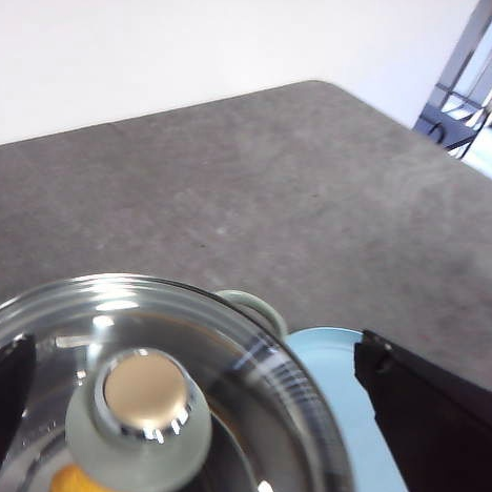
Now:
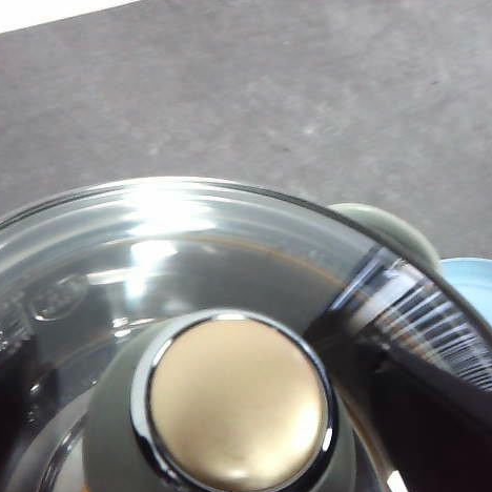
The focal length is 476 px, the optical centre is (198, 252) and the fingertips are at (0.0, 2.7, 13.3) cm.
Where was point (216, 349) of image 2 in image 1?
[139, 368]
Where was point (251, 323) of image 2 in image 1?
[157, 356]
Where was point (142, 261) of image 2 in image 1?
[98, 330]
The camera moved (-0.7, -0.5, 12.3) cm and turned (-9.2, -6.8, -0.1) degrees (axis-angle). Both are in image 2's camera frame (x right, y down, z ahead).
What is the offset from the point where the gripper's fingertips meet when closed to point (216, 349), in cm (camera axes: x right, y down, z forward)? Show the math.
Match in image 1: (139, 368)
Lens distortion: small
Without the rotation = (139, 368) rotated by (9.2, 6.8, 0.1) degrees = (197, 289)
Parallax in y = 289 - 349 = -60 px
Pixels from centre = 289 - 252 = 37 px
Depth = (focal length * move down - pixels from centre * move ahead) / parallax = (476 * (-0.5) - 37 * 12.3) / (-60) = (-238 - 455.1) / (-60) = -693.1 / (-60) = 11.6 cm
Right of the camera = (x - centre x) * depth / focal length = (216 - 198) * 11.6 / 476 = 0.4 cm
Down from the camera = (y - centre y) * depth / focal length = (349 - 252) * 11.6 / 476 = 2.4 cm
From the fingertips = (right, down, depth) - fingertips = (0.4, 2.4, 11.6) - (0.0, 2.7, 13.3) = (0.4, -0.3, -1.7) cm
Between the fingers? yes
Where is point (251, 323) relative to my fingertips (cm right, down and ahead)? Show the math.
Match in image 1: (157, 356)
Lens distortion: small
Without the rotation = (157, 356) rotated by (9.2, 6.8, 0.1) degrees = (214, 278)
Parallax in y = 278 - 323 = -45 px
Pixels from centre = 278 - 252 = 26 px
Depth = (focal length * move down - pixels from centre * move ahead) / parallax = (476 * (-0.5) - 26 * 12.3) / (-45) = (-238 - 319.8) / (-45) = -557.8 / (-45) = 12.4 cm
Right of the camera = (x - centre x) * depth / focal length = (251 - 198) * 12.4 / 476 = 1.4 cm
Down from the camera = (y - centre y) * depth / focal length = (323 - 252) * 12.4 / 476 = 1.8 cm
From the fingertips = (right, down, depth) - fingertips = (1.4, 1.8, 12.4) - (0.0, 2.7, 13.3) = (1.4, -0.9, -0.9) cm
Between the fingers? maybe
